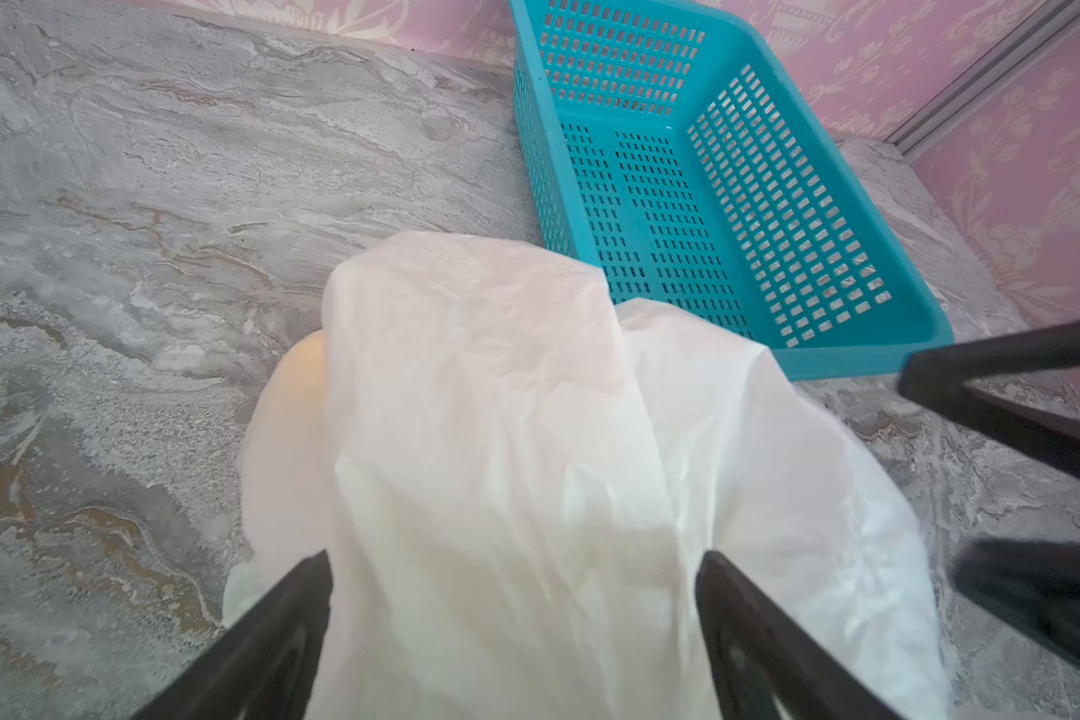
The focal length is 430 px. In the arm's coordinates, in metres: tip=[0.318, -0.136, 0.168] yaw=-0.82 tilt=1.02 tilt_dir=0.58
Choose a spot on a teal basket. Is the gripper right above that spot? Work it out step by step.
Teal basket: at (694, 187)
Going straight down, the gripper lands at: (425, 591)
Offset right in the picture ≈ 0.244 m
Offset up in the picture ≈ 0.344 m
Picture right, in the arm's axes = (cos(yaw), sin(yaw)) = (cos(-0.82), sin(-0.82)) = (0.682, -0.731)
Picture up, in the arm's axes = (-sin(yaw), cos(yaw)) = (0.731, 0.682)
Move = offset right · picture right + offset up · picture up = 0.244 · (0.682, -0.731) + 0.344 · (0.731, 0.682) = (0.418, 0.056) m
New position = tip + move = (0.318, -0.136) + (0.418, 0.056) = (0.736, -0.080) m
Distance to move = √(0.418² + 0.056²) = 0.422 m
Lined up (within 0.02 m)? 0.422 ≥ 0.02, so no
